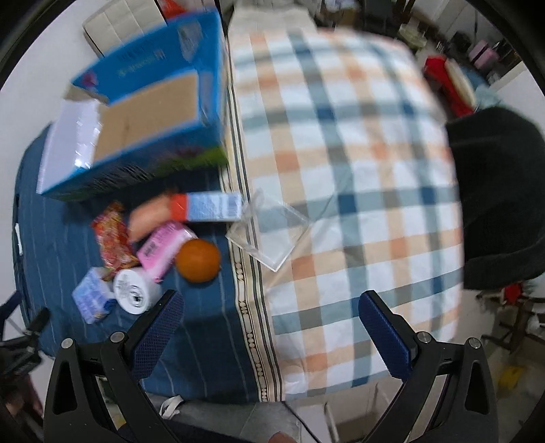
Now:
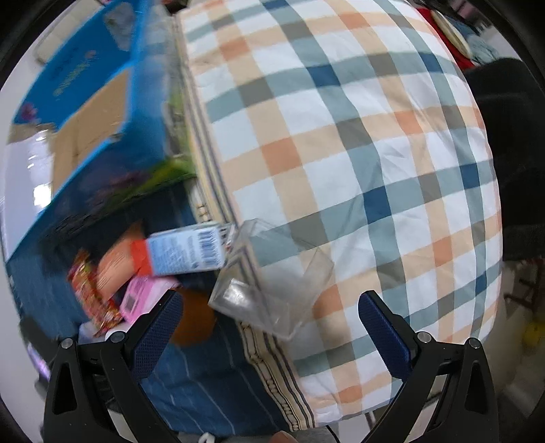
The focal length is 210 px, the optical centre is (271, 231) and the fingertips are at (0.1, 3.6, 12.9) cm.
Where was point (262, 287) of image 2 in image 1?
[258, 247]
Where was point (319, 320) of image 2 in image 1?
[296, 281]
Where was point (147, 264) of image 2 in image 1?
[183, 211]
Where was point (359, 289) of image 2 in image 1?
[329, 261]
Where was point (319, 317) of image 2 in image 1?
[296, 279]
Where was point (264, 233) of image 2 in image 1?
[267, 208]
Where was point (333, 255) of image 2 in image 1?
[311, 233]
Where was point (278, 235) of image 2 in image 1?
[276, 211]
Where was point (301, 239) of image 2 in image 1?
[291, 217]
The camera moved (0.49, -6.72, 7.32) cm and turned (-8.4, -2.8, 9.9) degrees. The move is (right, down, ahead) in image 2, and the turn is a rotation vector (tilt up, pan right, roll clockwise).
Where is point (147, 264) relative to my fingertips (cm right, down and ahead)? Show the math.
In image 1: (183, 211)
Lens distortion: too large to triangulate
Depth by eye: about 16.6 cm
Right of the camera: about -11.3 cm
Down from the camera: about 3.1 cm
Offset = (right, down, depth) - fingertips = (-11.3, 3.1, 16.6) - (0.1, 3.6, 12.9) = (-11.4, -0.5, 3.7) cm
Between the fingers? no
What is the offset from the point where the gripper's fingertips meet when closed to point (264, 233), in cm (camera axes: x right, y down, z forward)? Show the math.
In image 1: (267, 208)
Lens distortion: small
With the camera's turn undone = (267, 208) rotated by (8.4, 2.8, -9.9) degrees = (271, 176)
Disparity in y = 176 - 233 = -57 px
Pixels from centre = 176 - 231 = -55 px
Depth = (focal length * move down - pixels from centre * move ahead) / disparity = (210 * (-6.72) - (-55) * 7.32) / (-57) = (-1411.2 - (-402.6)) / (-57) = -1008.6 / (-57) = 17.7 cm
Right of the camera = (x - centre x) * depth / focal length = (264 - 271) * 17.7 / 210 = -0.6 cm
Down from the camera = (y - centre y) * depth / focal length = (233 - 231) * 17.7 / 210 = 0.2 cm
Offset = (right, down, depth) - fingertips = (-0.6, 0.2, 17.7) - (0.1, 3.6, 12.9) = (-0.7, -3.4, 4.8) cm
Between the fingers? no
